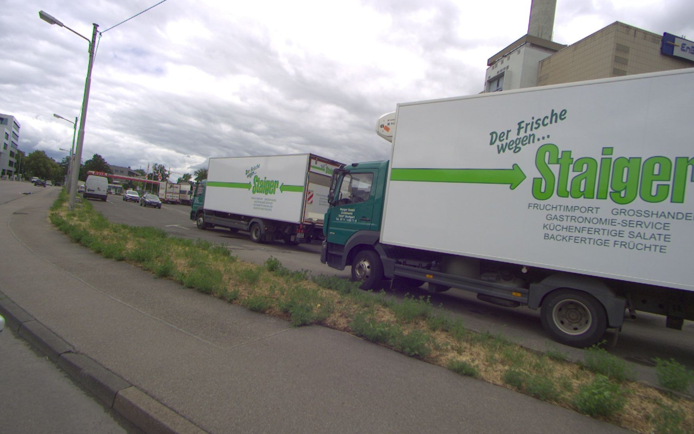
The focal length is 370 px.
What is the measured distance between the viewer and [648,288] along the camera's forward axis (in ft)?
16.8

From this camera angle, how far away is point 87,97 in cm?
1701

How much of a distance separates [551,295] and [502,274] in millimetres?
803

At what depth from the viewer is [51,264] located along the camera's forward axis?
20.7ft

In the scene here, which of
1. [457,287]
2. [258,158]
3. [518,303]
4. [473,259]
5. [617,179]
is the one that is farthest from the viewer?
[258,158]

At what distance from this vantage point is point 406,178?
22.2ft

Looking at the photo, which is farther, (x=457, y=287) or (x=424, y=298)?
(x=424, y=298)

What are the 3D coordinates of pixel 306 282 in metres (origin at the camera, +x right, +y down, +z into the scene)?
(-0.74, 1.16, 6.73)

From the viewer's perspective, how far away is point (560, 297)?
5137 millimetres

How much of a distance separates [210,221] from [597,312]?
17.5 meters

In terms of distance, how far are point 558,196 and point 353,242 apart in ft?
12.5

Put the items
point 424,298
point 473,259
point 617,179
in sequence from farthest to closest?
point 424,298
point 473,259
point 617,179

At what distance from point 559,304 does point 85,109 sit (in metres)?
20.0

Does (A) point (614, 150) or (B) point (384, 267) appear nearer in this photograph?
(A) point (614, 150)

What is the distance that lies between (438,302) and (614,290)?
2788 mm

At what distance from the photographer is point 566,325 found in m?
5.19

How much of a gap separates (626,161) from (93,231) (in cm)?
1250

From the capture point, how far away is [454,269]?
21.6ft

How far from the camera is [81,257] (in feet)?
23.7

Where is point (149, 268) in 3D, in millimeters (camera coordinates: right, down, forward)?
(-3600, 915, 6653)

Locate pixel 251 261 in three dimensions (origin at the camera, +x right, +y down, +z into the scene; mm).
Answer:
(-2242, 998, 8534)

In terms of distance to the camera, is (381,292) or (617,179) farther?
(381,292)

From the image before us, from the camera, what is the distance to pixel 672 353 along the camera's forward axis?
17.9ft
